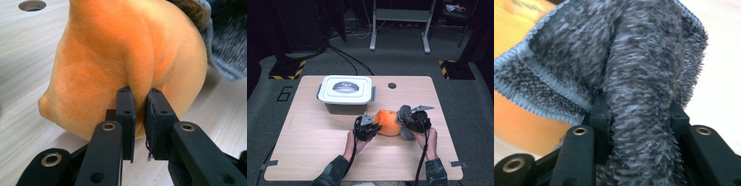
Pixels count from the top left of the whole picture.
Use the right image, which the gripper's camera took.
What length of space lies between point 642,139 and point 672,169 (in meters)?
0.016

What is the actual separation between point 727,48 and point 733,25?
0.045 metres

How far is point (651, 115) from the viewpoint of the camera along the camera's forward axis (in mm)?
73

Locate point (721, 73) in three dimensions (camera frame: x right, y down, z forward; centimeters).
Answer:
(12.2, -2.3, 19.9)

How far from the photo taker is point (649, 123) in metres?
0.072

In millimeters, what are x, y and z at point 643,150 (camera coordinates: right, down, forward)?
(10, 23, 68)

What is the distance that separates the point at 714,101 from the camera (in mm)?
184

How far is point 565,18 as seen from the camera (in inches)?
3.44

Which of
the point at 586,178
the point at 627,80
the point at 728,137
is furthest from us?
the point at 728,137

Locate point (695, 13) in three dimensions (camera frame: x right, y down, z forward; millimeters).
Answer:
(113, -115, 244)

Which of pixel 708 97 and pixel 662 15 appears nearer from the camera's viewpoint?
pixel 662 15

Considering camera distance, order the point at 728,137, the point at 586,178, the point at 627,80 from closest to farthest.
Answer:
the point at 586,178, the point at 627,80, the point at 728,137

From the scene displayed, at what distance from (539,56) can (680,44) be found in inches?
2.99

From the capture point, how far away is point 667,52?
0.278ft

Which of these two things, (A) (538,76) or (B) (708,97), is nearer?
(A) (538,76)

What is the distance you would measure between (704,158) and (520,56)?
9.2 centimetres

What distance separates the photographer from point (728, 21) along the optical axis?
236 millimetres

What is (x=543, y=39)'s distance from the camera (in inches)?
3.42

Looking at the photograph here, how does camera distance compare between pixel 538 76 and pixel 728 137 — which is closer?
pixel 538 76

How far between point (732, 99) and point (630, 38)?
161 mm

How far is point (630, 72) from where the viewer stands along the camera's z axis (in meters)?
0.079

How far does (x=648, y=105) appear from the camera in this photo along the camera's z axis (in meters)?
0.075

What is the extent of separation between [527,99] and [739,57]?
237mm
